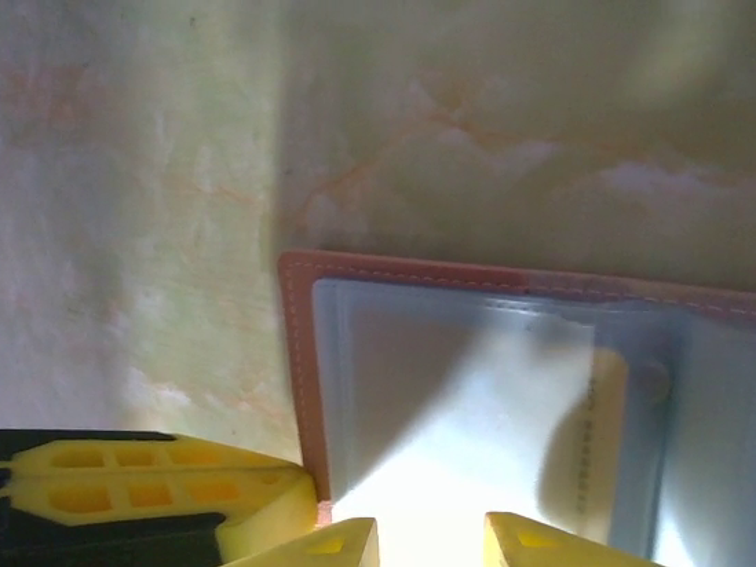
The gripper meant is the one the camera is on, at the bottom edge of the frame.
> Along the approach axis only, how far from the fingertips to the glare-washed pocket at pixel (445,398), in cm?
~2.3 centimetres.
